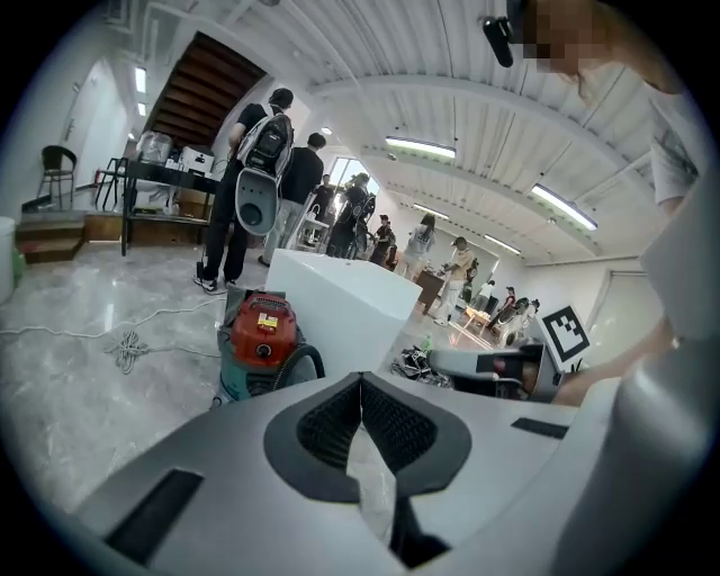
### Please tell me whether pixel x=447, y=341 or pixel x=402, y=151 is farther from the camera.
Pixel x=402, y=151.

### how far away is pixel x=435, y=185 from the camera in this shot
About 12 feet.

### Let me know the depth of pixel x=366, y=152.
About 11 feet.

